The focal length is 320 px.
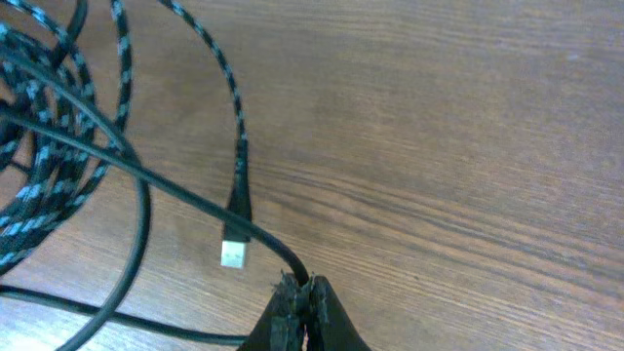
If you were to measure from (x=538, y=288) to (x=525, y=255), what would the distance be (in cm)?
1.9

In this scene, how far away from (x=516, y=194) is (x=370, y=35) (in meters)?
0.173

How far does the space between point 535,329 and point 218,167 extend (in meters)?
0.236

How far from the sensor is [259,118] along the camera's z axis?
0.265 meters

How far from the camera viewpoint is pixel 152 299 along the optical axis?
22.5 cm

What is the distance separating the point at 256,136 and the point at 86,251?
0.162m

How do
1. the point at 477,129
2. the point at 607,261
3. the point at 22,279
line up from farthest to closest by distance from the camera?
the point at 22,279, the point at 477,129, the point at 607,261

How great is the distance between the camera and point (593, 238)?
190 millimetres

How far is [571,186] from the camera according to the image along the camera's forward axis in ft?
0.666

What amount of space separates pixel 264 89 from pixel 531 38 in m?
0.219

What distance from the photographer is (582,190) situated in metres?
0.201

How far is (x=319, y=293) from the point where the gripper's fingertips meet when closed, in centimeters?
1.7

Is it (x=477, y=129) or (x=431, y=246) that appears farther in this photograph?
(x=477, y=129)

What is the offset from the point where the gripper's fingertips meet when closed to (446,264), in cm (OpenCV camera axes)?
(8.7, 2.2, 10.5)

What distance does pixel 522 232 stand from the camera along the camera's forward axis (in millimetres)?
198

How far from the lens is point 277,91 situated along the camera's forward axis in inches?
10.71

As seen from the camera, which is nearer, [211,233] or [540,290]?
[540,290]

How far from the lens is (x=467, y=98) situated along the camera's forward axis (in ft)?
0.782

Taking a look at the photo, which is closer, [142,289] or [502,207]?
[502,207]

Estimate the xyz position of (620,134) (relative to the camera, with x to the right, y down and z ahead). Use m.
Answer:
(0.208, -0.027, 0.210)

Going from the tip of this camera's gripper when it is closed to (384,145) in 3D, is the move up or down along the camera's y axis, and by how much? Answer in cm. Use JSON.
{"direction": "up", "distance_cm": 5.6}

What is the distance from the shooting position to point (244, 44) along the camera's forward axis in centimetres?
29.9

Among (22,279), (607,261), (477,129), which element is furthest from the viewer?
(22,279)

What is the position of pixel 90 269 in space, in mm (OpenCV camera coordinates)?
(-169, 73, 242)

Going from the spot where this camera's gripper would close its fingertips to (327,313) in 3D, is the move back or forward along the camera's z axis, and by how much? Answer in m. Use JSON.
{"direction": "back", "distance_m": 0.027}

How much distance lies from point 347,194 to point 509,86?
0.147 m

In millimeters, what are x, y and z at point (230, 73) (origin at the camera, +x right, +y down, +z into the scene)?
(-71, -92, 286)
